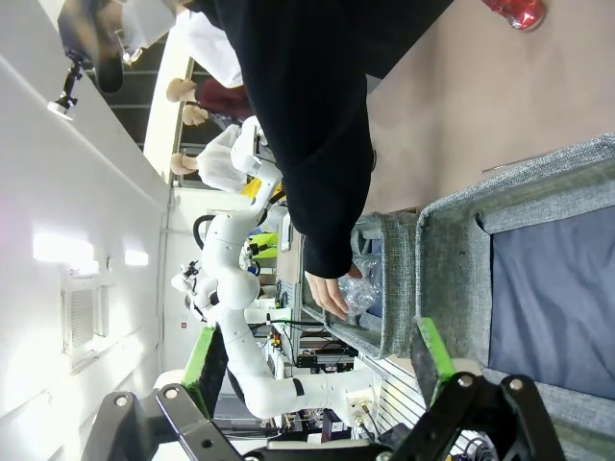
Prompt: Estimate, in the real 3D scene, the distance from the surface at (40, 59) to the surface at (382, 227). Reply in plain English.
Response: The distance separating the surface at (40, 59) and the surface at (382, 227) is roughly 250.9 centimeters.

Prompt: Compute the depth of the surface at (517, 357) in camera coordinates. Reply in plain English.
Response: The surface at (517, 357) is at a depth of 31.1 centimeters.

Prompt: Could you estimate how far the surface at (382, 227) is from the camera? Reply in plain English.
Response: Looking through the camera, the surface at (382, 227) is about 47.3 centimeters away.

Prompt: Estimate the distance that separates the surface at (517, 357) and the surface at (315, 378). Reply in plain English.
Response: The estimated distance from the surface at (315, 378) to the surface at (517, 357) is 79.0 centimeters.

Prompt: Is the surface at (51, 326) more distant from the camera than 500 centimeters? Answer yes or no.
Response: no

